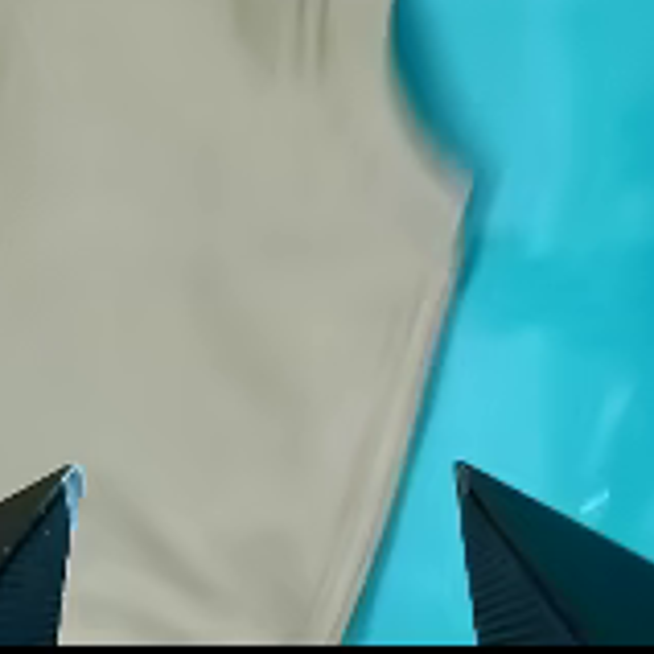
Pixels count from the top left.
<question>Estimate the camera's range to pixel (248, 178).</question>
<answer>Approximately 31.6 centimeters</answer>
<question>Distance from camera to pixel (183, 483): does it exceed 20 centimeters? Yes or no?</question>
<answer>Yes</answer>
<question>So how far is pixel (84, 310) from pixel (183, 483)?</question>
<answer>Approximately 7.3 centimeters</answer>
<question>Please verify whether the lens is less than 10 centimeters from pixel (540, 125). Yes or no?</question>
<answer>No</answer>
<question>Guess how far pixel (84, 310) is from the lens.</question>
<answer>Approximately 33.8 centimeters</answer>
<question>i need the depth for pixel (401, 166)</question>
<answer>Approximately 30.5 centimeters</answer>
